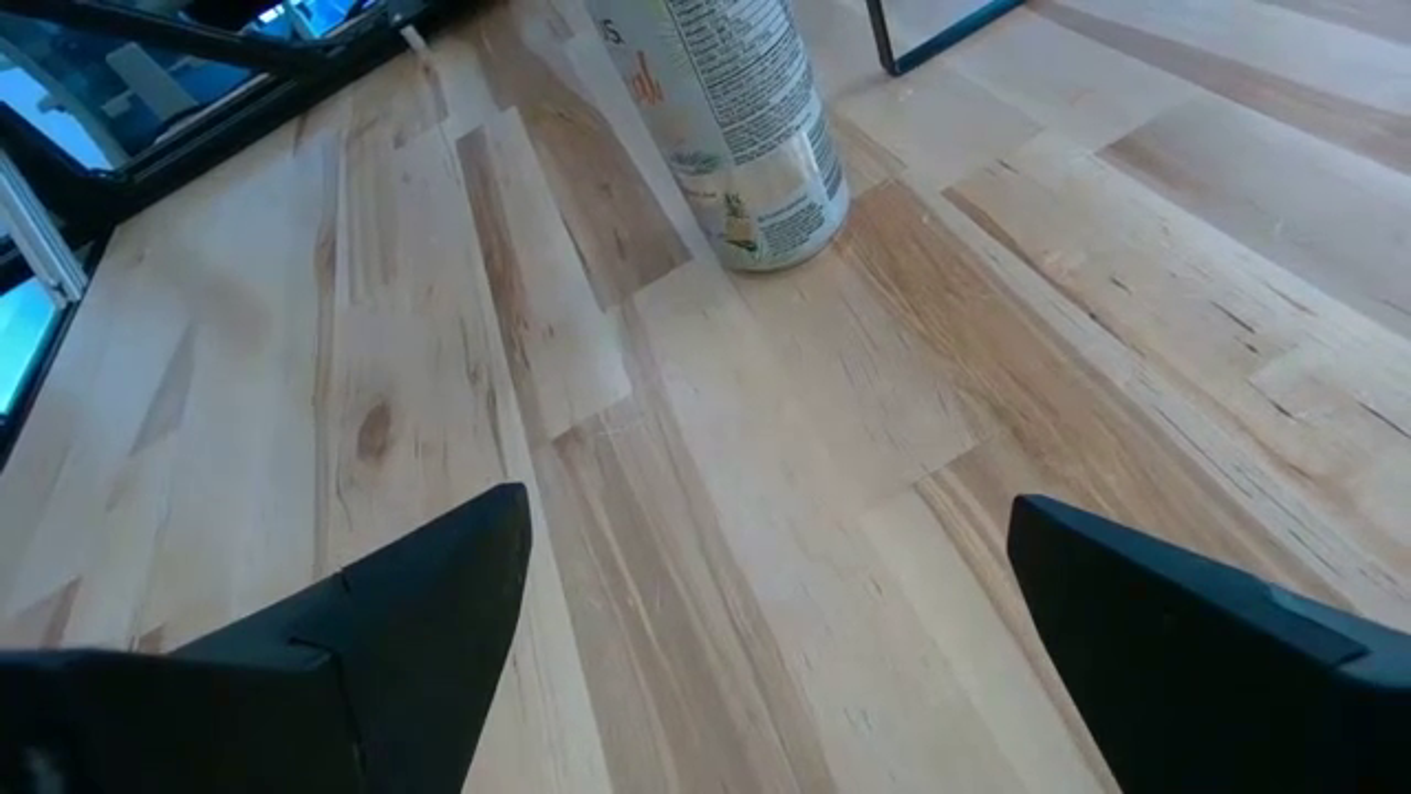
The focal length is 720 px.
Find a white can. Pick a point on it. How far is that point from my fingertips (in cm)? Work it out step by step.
Where the fingertips would meet: pixel (786, 520), depth ~ 10.9 cm
White can: pixel (708, 54), depth ~ 20.1 cm
Ahead = object depth - fingertip depth = 20.1 - 10.9 = 9.2 cm
Right of the fingertips ~ -1.3 cm
Down from the fingertips ~ -11.5 cm
Distance = sqrt(ahead**2 + right**2 + down**2) = sqrt(9.2**2 + (-1.3)**2 + (-11.5)**2) = 14.8 cm
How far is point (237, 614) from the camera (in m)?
0.27
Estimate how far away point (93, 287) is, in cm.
54.1
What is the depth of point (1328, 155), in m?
0.21
